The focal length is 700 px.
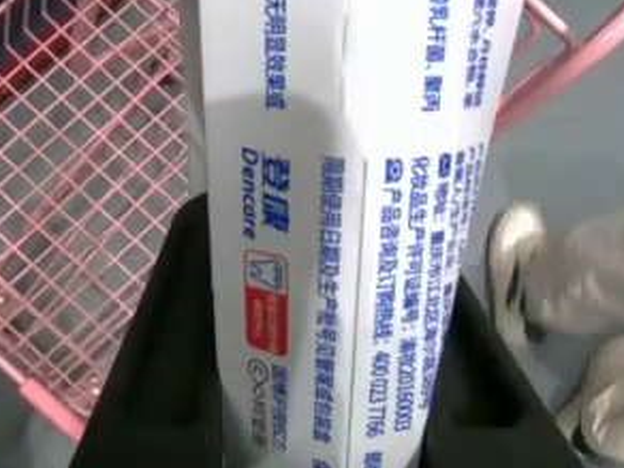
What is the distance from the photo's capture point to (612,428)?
124.0cm

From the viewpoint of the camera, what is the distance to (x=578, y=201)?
146.9 cm

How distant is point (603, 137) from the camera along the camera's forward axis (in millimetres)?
1512

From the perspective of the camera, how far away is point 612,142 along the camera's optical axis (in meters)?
1.516

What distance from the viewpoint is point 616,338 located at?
138.0 cm

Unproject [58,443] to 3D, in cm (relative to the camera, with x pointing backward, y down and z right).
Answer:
(-112.7, 35.1, -42.7)

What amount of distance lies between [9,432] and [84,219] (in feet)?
1.228

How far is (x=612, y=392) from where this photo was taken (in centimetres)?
125.9

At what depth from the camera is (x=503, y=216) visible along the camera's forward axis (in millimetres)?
1379

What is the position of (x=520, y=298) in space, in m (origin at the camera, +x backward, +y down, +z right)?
(-1.362, 0.121, 0.379)

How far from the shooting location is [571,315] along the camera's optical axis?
1.239 meters
